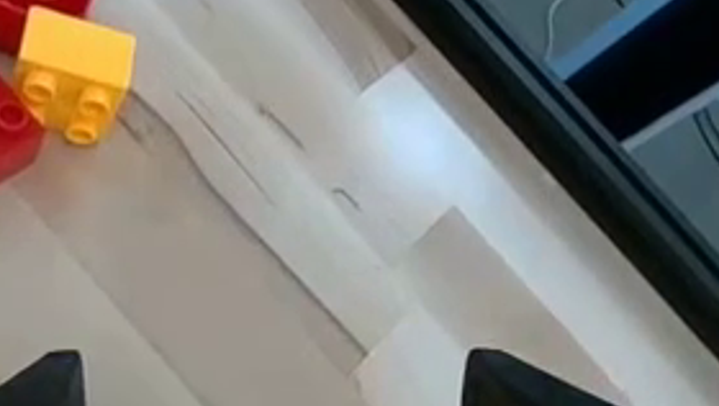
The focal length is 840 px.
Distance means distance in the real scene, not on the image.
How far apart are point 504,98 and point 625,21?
892mm

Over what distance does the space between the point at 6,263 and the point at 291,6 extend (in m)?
0.156

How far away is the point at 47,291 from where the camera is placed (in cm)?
22.8

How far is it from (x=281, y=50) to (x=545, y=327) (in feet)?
0.464

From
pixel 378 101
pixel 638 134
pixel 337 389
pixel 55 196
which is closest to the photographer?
pixel 55 196

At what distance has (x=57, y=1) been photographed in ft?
0.816

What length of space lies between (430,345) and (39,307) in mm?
132

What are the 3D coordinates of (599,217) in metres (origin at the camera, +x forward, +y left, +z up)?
(0.359, -0.095, -0.006)

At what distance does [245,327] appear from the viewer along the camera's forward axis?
256mm

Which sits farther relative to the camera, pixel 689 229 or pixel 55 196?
pixel 689 229

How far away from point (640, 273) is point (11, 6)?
26.3cm

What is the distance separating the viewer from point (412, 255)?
30.4 cm

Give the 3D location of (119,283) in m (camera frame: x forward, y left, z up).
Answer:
(0.240, 0.071, -0.024)

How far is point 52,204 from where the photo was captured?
0.789 ft

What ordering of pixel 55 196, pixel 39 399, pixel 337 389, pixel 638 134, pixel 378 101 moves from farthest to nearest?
pixel 638 134 → pixel 378 101 → pixel 337 389 → pixel 55 196 → pixel 39 399

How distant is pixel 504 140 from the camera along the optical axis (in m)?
0.356

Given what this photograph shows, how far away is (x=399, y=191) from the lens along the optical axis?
31.4 centimetres

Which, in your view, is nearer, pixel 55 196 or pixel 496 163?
pixel 55 196

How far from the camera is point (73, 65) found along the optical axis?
228 millimetres

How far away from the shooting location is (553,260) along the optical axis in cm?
33.9

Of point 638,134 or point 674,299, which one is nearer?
point 674,299

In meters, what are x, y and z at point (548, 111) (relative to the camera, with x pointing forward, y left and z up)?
(0.350, -0.072, 0.035)

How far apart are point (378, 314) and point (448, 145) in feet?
0.277
